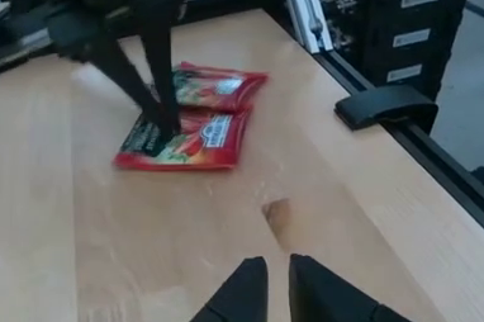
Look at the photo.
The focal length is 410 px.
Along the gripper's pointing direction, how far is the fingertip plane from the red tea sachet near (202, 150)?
Approx. 13.8 cm.
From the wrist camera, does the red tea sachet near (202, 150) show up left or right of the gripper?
It's left for the red tea sachet near (202, 150).
